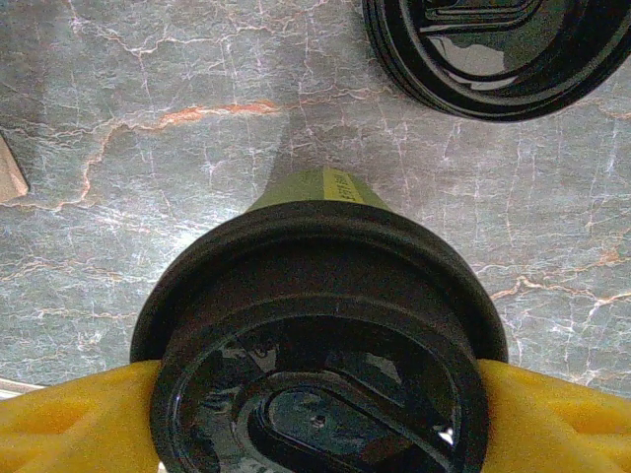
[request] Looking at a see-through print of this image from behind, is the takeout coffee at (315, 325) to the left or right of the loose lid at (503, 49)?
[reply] right
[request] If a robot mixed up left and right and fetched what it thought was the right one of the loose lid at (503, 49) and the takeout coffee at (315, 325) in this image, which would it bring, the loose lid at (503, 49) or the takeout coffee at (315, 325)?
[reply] the takeout coffee
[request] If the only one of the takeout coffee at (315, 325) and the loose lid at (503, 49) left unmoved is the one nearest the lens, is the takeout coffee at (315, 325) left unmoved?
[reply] yes
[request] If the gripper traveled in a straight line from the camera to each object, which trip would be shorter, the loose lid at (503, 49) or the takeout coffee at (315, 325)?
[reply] the takeout coffee
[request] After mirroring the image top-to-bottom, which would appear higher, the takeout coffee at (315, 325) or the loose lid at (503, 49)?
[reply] the takeout coffee
